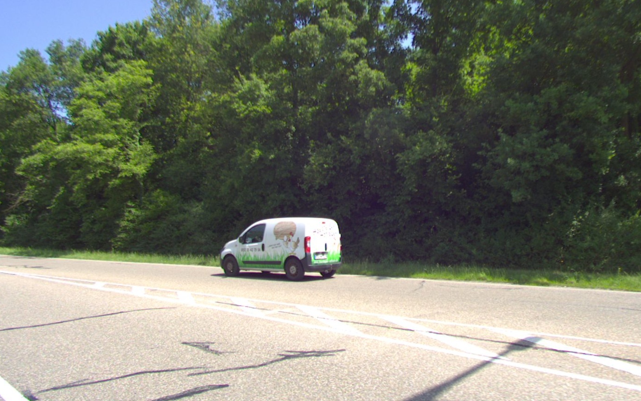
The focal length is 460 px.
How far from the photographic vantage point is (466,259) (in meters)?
16.0

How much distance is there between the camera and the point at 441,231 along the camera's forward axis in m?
17.9

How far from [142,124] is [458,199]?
2442 centimetres

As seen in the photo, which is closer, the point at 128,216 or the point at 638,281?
the point at 638,281

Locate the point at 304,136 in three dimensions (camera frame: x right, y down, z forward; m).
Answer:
(-0.78, -3.23, 24.20)

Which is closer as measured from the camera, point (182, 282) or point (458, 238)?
point (182, 282)

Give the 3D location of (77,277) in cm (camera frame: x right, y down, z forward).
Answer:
(-747, 231, 1462)

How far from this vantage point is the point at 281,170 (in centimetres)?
2088

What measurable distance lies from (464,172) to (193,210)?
1539 cm

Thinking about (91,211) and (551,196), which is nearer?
(551,196)

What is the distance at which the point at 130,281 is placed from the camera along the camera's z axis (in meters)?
13.0

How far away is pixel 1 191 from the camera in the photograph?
38196mm

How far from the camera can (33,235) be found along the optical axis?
36961 millimetres

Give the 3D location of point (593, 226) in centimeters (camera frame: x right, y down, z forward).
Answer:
(878, 81, 1437)

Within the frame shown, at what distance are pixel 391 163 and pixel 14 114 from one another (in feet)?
128

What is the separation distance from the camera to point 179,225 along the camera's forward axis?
1064 inches

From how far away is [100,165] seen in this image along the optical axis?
28160 mm

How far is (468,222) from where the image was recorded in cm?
1912

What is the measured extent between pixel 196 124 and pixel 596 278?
30.5 m

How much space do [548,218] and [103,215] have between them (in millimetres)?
26440

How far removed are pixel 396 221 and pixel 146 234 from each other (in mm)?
16287

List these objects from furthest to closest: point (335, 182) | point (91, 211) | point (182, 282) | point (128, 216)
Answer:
point (91, 211) → point (128, 216) → point (335, 182) → point (182, 282)

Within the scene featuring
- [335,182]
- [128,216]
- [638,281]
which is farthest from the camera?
[128,216]
